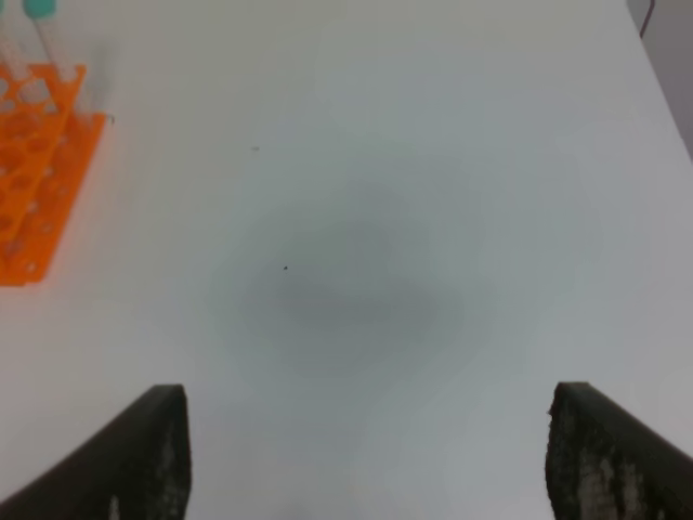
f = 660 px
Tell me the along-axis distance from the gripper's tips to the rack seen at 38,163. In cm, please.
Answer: Around 35.1 centimeters to go.
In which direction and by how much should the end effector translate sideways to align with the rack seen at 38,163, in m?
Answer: It's 0.203 meters to the left.
